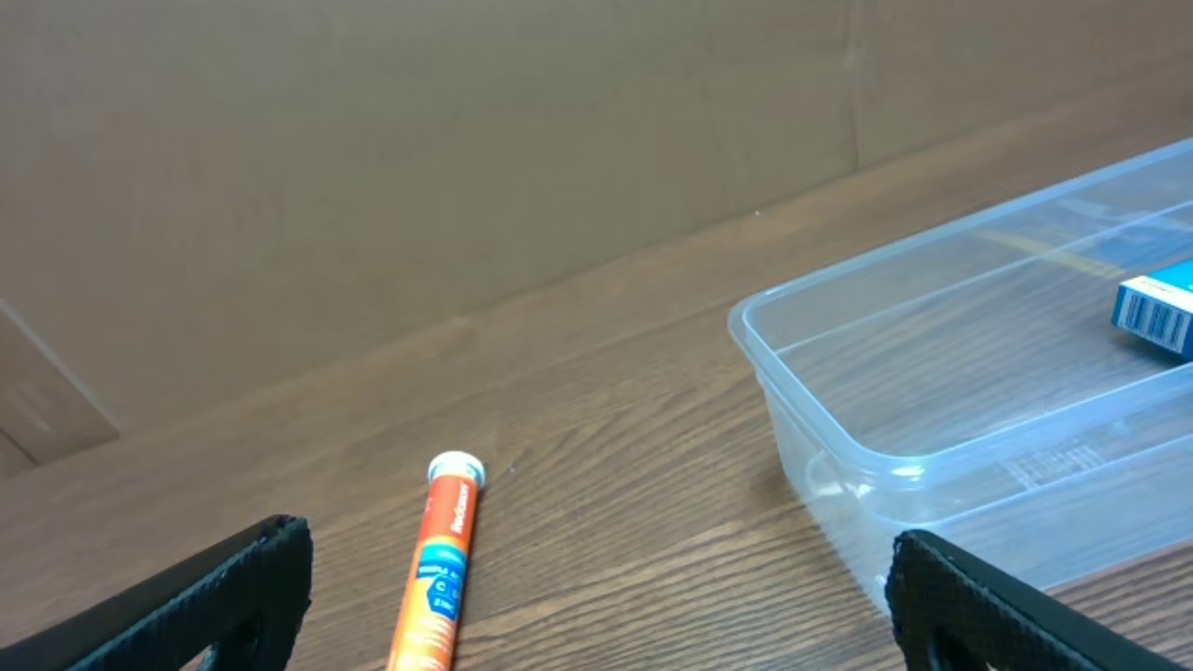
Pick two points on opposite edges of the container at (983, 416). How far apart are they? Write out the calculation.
Real span ≈ 15.9 cm
Opposite edges: (956, 220), (1082, 575)
Span in pixels = √((1082 − 956)² + (575 − 220)²) = 377 px
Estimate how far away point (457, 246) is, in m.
0.59
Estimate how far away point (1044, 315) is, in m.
0.34
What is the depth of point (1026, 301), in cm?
31.7
